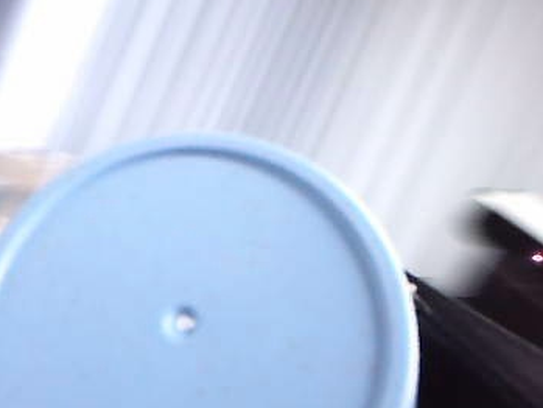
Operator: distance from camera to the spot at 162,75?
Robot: ~347.2 cm
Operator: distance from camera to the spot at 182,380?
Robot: ~8.7 cm
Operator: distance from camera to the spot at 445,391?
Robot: ~11.1 cm
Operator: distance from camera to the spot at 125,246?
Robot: ~9.5 cm
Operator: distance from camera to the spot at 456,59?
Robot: ~359.8 cm
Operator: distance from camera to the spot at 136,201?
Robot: ~9.9 cm
